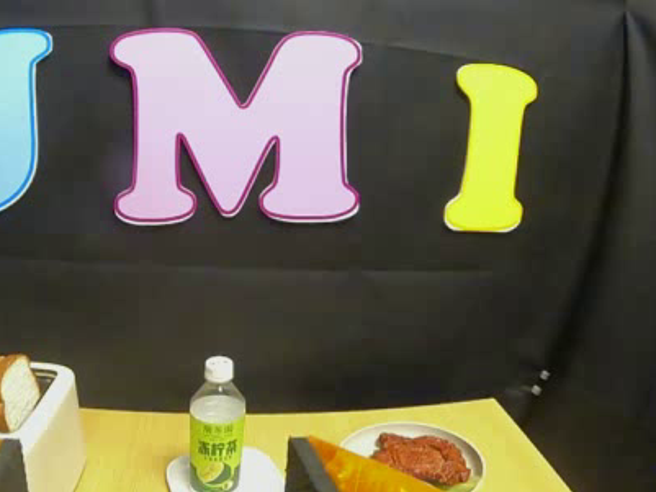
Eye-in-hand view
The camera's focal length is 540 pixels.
[INFO] the spot at (95, 113) farther than the spot at (31, 380) by: 0.157 meters
[INFO] Euclidean distance the spot at (31, 380) to the spot at (95, 113): 0.426 meters
[INFO] the spot at (489, 319) depth (from camera): 0.916 meters
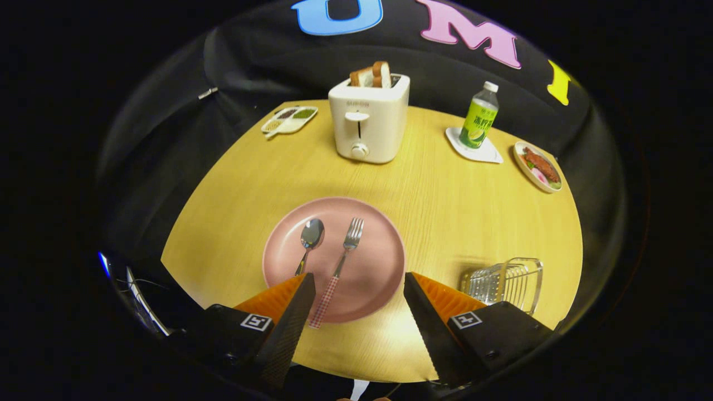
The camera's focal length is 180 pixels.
[INFO] the spot at (504, 151) farther than the spot at (245, 306) by: 0.303 meters
[INFO] Euclidean distance the spot at (504, 151) to the spot at (245, 306): 0.631 meters
[INFO] the spot at (270, 193) depth (from camera): 0.328 meters
